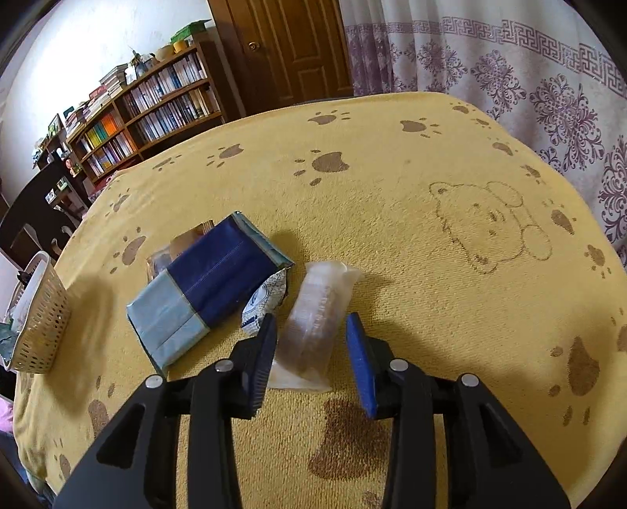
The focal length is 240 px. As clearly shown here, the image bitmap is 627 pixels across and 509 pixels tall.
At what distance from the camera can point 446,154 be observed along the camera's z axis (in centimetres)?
21.6

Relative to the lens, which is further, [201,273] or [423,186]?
[423,186]

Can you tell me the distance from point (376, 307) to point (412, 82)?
1.020m

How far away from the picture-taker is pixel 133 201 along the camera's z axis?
0.983 feet

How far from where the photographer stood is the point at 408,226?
0.166m

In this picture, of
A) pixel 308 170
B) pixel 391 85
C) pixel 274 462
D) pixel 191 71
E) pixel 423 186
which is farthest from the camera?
pixel 191 71

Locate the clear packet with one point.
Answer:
[314, 317]

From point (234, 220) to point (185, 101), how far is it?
1.679 metres

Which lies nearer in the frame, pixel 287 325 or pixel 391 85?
pixel 287 325

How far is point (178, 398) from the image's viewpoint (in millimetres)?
63

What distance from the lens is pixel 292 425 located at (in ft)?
0.337

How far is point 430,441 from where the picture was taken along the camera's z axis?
43 millimetres

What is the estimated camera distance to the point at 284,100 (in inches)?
55.58

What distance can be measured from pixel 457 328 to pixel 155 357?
18.7 cm

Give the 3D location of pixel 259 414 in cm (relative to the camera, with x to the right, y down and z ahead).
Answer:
(-2.8, 8.5, 10.9)

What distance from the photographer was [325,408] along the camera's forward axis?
10.6 centimetres

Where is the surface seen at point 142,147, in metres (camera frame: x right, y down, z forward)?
(-1.320, -0.859, 1.391)

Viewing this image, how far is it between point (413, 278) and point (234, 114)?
1701 millimetres
